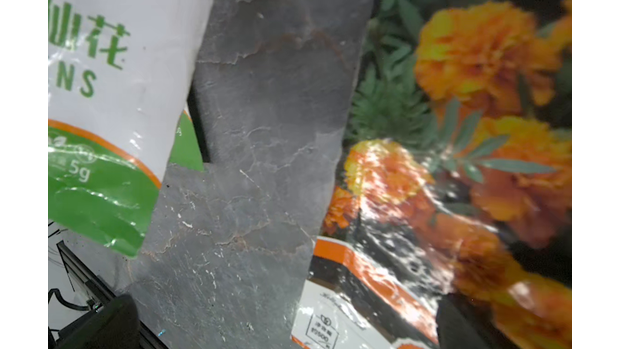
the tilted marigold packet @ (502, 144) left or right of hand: right
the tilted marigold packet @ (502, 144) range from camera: 8.0 centimetres
